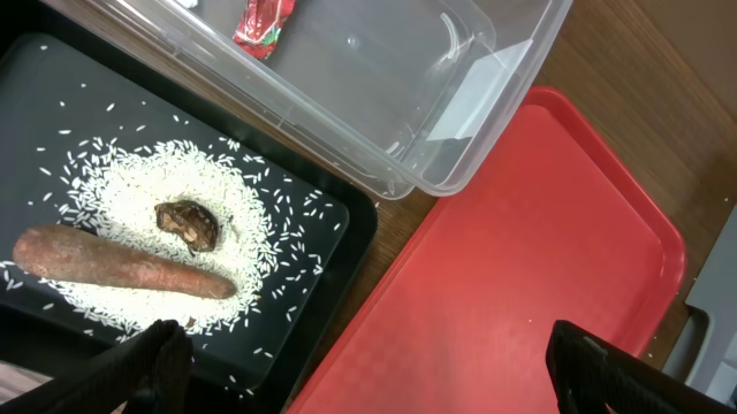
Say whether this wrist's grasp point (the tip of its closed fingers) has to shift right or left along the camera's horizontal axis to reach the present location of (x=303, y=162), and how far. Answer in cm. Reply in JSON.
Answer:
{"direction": "left", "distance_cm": 4.8}

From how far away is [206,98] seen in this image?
0.871ft

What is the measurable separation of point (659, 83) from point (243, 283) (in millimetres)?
484

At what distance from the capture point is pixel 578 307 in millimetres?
387

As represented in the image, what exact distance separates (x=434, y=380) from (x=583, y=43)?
365 millimetres

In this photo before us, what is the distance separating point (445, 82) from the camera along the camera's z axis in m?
0.33

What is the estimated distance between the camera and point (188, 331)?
26.7 centimetres

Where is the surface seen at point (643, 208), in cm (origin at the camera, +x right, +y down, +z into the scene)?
(29.9, 0.1, 40.4)

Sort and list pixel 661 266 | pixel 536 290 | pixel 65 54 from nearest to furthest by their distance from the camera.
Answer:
pixel 65 54
pixel 536 290
pixel 661 266

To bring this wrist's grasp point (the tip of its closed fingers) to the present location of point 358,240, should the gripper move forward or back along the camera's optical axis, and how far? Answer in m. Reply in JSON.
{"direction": "forward", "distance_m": 0.201}

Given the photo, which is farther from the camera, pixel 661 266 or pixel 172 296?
pixel 661 266

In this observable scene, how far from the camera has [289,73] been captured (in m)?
0.28

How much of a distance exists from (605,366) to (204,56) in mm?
285

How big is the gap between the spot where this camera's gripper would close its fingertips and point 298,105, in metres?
0.13

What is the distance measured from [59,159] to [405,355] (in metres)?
0.30

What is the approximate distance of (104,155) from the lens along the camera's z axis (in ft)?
0.81

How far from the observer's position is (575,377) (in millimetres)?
83

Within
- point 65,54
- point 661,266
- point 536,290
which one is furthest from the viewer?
point 661,266

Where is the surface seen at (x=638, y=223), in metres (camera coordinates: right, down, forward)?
(0.299, 0.017, 0.411)

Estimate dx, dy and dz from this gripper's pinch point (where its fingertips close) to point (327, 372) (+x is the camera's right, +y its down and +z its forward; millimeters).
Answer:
(-33, 100, 207)

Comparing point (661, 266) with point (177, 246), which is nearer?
point (177, 246)

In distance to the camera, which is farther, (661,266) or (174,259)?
(661,266)

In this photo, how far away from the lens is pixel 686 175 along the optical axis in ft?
1.43

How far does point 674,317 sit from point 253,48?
0.54 m

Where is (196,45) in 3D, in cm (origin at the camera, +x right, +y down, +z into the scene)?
(-12.0, -11.3, 25.8)

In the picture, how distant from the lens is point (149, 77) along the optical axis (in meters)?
0.25

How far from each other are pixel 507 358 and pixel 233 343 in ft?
0.83
